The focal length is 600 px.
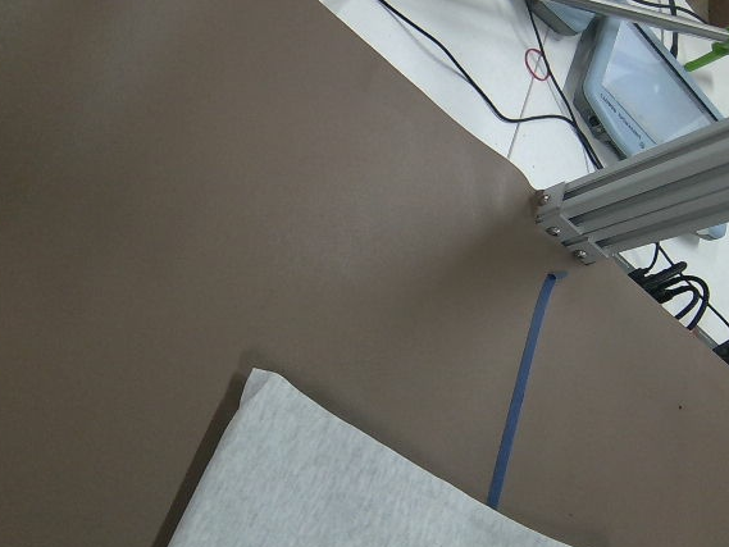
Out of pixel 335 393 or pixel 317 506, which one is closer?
pixel 317 506

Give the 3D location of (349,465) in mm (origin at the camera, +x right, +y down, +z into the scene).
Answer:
(-9, 106, 328)

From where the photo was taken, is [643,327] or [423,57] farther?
[423,57]

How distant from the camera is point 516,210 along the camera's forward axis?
45.9 cm

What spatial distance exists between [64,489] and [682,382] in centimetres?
50.0

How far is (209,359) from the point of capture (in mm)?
299

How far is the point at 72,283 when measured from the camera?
0.888ft

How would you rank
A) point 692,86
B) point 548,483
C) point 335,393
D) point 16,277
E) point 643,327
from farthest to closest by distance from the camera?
point 692,86, point 643,327, point 548,483, point 335,393, point 16,277

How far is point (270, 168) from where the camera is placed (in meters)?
0.34

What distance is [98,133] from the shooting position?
29.3 cm

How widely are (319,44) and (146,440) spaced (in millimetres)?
263

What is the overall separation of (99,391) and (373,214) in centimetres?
19.2

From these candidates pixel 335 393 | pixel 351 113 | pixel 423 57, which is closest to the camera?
pixel 335 393

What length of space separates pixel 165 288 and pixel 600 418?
1.114 feet

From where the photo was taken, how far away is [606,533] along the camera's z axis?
0.43 metres

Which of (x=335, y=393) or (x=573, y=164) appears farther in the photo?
(x=573, y=164)

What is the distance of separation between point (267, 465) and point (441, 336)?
14.4 centimetres

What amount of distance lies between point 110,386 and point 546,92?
24.07 inches

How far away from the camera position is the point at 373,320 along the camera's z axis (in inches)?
14.22

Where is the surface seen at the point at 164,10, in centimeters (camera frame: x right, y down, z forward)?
(-11.1, -14.7, 32.8)

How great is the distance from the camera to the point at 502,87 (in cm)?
66.4

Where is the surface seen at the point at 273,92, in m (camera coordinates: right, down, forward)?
(-0.055, -0.109, 0.357)

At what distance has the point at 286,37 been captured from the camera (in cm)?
37.2
